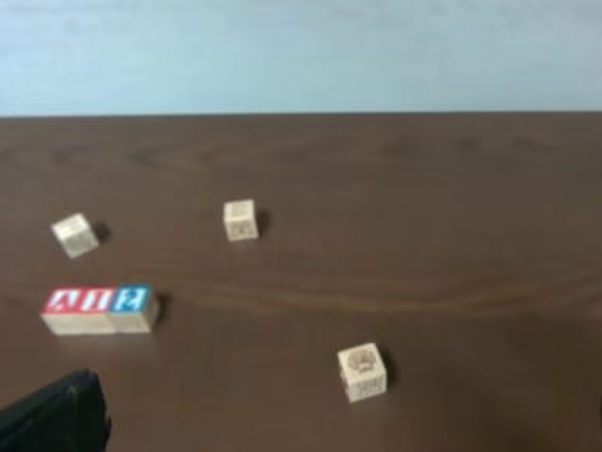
For the block at x=75, y=233 versus the white cube at x=362, y=370, the deeper object is the block.
To grasp the white cube at x=362, y=370, the gripper must open about 34mm.
